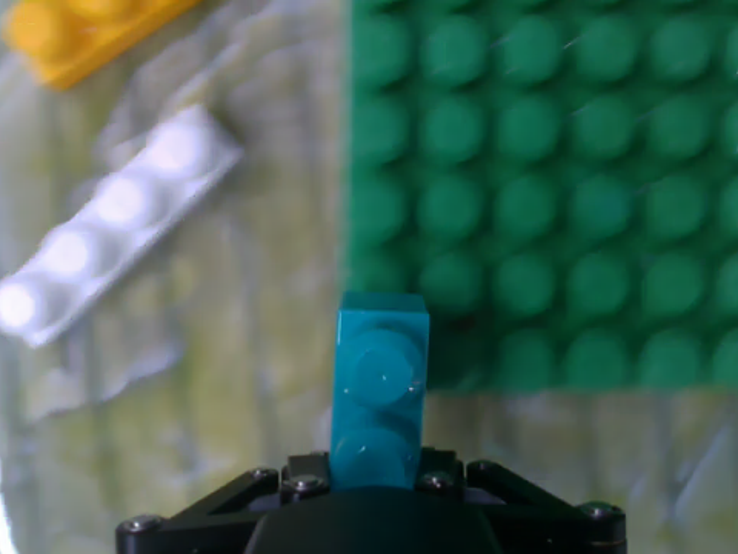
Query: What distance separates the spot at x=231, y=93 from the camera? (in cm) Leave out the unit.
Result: 34.1
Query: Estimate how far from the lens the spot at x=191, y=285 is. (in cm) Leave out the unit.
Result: 34.5
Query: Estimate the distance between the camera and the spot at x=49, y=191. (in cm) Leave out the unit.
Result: 34.1
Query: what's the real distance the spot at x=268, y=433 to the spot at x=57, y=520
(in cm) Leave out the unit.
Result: 11.1
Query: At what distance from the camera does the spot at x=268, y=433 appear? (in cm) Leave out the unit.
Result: 35.0
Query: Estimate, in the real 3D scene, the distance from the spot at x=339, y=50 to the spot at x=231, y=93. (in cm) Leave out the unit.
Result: 5.7
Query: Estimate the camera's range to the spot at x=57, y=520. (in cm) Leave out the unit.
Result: 34.8
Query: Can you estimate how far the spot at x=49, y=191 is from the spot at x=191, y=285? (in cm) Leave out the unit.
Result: 8.1
